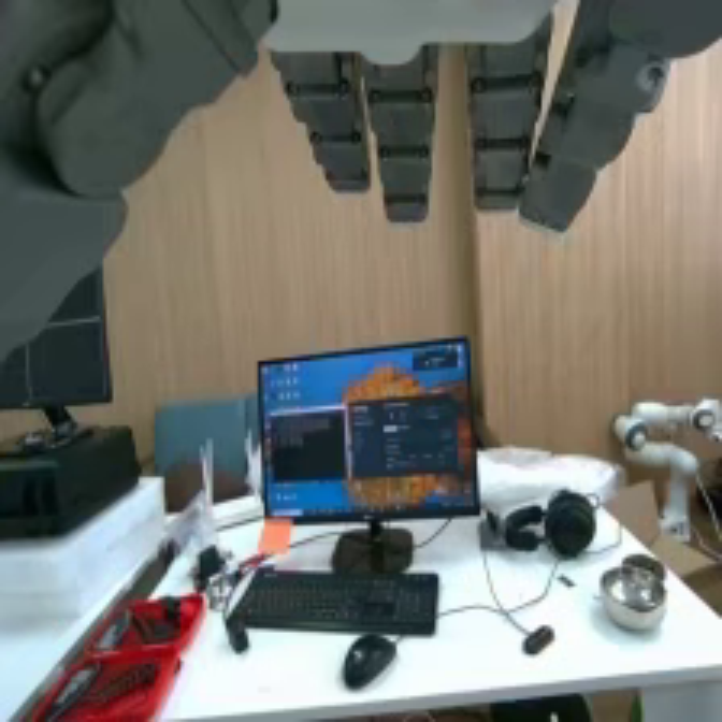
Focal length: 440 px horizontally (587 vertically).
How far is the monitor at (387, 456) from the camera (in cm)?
111.5
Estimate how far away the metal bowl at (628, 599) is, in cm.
75.7
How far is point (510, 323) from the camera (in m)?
2.57
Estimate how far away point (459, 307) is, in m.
2.79
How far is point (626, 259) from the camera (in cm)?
260.2
